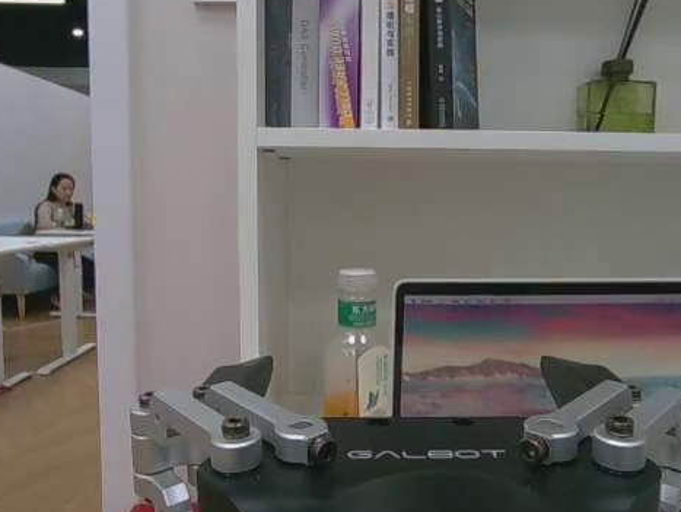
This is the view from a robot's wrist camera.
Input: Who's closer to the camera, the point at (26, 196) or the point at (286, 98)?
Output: the point at (286, 98)
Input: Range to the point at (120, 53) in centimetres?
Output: 76.9 cm
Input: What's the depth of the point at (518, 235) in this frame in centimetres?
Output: 78.1 cm
